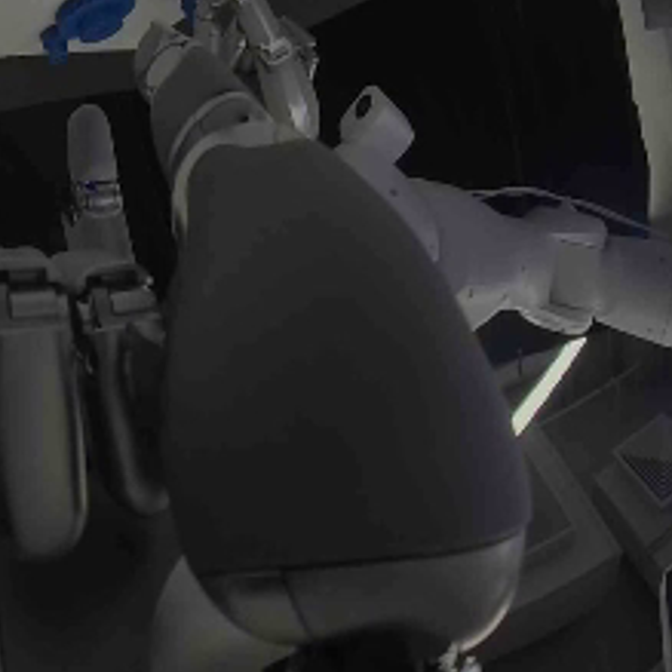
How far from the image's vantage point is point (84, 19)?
7.90 inches

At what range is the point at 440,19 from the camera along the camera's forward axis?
1226mm

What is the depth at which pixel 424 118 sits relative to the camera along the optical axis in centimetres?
133.0

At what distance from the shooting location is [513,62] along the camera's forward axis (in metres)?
1.22

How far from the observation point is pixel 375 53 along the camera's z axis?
1.29m
